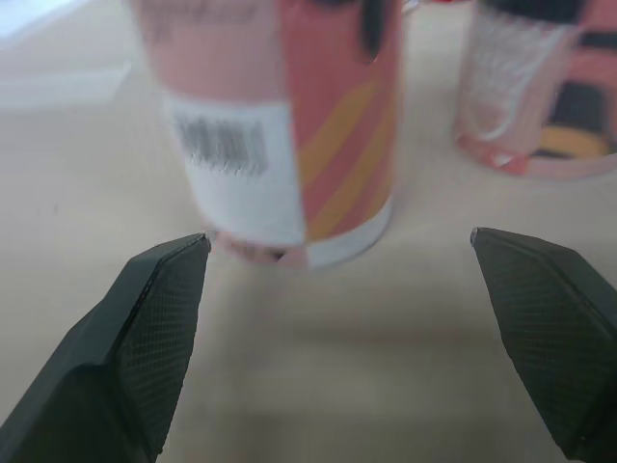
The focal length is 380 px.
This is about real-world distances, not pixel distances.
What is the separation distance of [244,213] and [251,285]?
2.8cm

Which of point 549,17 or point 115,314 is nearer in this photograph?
point 115,314

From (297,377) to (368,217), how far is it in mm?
49

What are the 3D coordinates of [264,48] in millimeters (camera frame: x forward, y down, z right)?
(72, -35, -8)

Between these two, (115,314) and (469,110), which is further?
(469,110)

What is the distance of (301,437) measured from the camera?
0.085 metres

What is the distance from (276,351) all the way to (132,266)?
1.82 inches

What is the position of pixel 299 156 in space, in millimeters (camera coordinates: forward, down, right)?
(87, -17, -2)

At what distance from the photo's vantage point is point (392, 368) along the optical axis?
9.5cm

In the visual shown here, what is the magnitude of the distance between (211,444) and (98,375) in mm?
39

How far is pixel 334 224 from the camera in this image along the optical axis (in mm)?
106

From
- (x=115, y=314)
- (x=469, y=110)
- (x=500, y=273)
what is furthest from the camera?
(x=469, y=110)

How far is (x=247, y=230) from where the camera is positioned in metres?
0.105

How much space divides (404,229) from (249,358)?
6.8 cm

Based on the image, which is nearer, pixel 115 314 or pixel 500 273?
pixel 115 314

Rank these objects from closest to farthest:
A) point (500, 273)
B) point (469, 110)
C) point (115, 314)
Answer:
1. point (115, 314)
2. point (500, 273)
3. point (469, 110)

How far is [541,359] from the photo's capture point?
72 millimetres

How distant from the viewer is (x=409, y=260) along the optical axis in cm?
12.0

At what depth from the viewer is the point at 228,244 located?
12.0cm

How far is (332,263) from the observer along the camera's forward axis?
4.83 inches

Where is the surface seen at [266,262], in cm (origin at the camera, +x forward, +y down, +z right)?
(12.4, 1.1, -1.3)

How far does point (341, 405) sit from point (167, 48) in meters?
0.089

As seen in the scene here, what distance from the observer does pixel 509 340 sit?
82 millimetres
